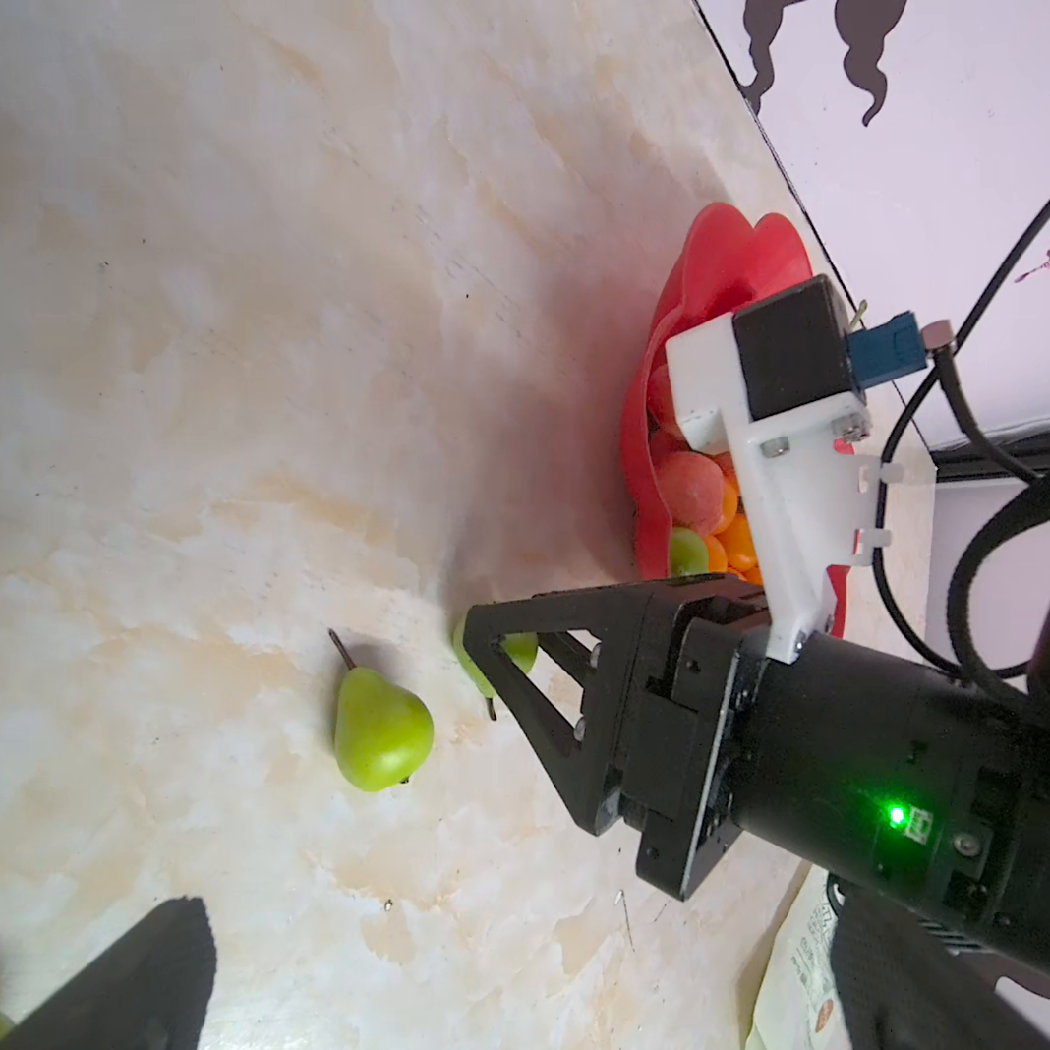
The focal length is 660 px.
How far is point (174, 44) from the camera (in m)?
0.18
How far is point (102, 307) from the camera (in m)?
0.17
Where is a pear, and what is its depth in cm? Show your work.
Location: (385, 727)
Endpoints: (336, 712), (426, 709)
Apparent size = √((426 - 336)² + (712 - 709)²) = 90 px
Physical size ≈ 2.8 cm
Depth = focal length · physical size / apparent size = 660 · 2.8 / 90 = 20.5 cm
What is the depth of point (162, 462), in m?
0.18
